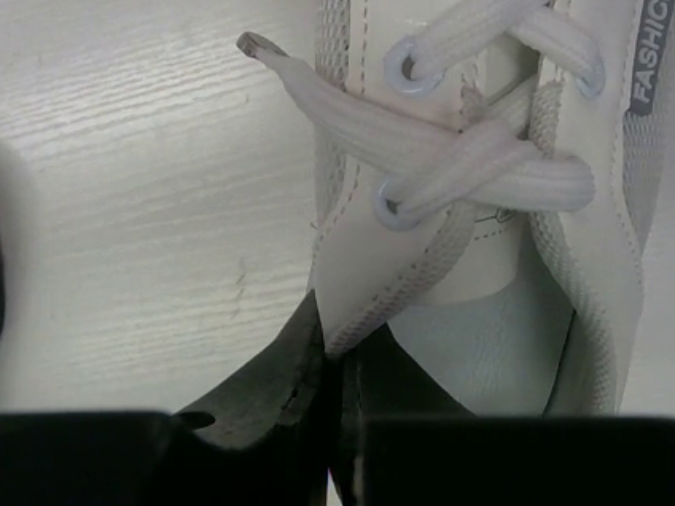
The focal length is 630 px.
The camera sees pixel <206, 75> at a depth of 0.24 m.
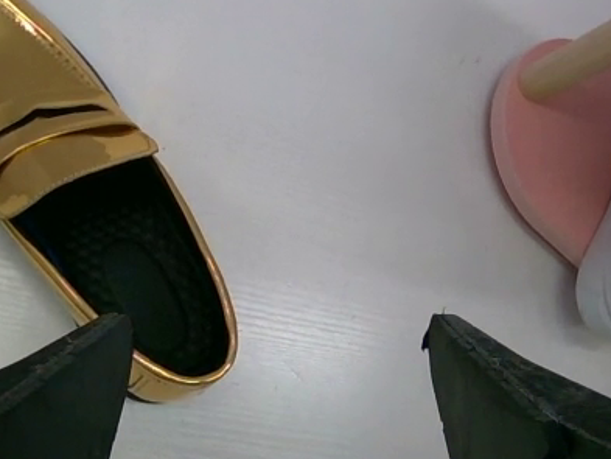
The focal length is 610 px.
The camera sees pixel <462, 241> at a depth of 0.46 m.
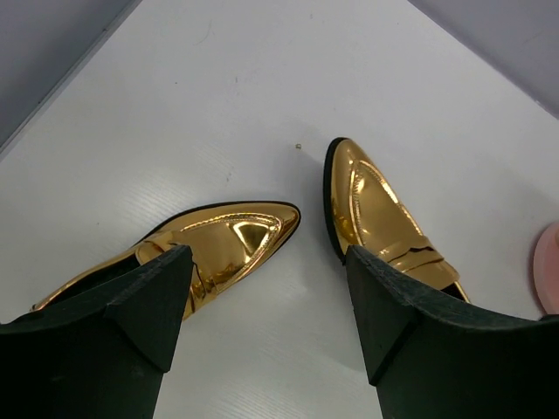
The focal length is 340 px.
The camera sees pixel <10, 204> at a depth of 0.35 m.
